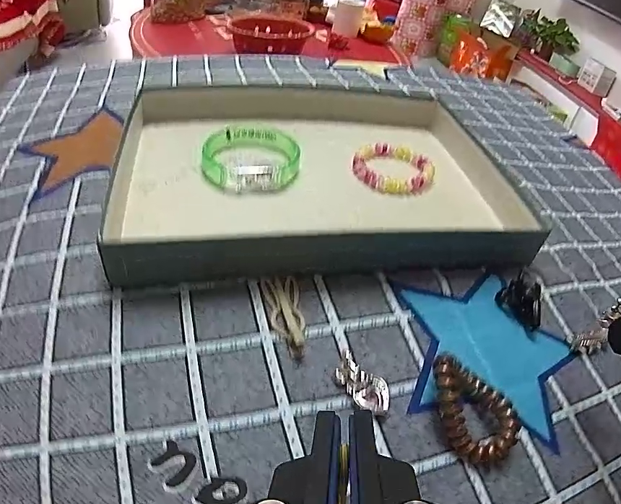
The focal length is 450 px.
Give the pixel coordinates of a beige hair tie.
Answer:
[287, 310]

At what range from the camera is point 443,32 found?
7.986 feet

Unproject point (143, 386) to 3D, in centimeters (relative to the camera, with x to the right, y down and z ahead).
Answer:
(-8.1, 6.2, 19.6)

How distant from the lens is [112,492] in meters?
0.155

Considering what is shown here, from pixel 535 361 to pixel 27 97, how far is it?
21.76 inches

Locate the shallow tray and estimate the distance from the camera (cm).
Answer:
[327, 255], 25.3 cm

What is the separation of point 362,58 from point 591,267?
0.805 m

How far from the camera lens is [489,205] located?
1.145 ft

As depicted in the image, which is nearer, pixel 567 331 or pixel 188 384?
pixel 188 384

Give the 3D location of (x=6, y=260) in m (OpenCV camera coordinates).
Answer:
(-0.199, -0.001, 0.242)

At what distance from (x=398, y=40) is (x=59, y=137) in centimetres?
255.1

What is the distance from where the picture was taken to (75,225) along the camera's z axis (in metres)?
0.272

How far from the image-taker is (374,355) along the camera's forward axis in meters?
0.227

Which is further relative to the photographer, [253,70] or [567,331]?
[253,70]

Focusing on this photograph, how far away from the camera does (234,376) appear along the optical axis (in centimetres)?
20.7

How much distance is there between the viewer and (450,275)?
280 millimetres

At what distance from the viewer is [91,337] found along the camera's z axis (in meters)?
0.211

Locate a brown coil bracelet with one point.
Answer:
[474, 410]

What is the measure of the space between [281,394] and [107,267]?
116 mm

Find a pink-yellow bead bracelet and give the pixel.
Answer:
(393,168)

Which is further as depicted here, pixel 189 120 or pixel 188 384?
pixel 189 120

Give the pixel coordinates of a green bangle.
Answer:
(252,158)
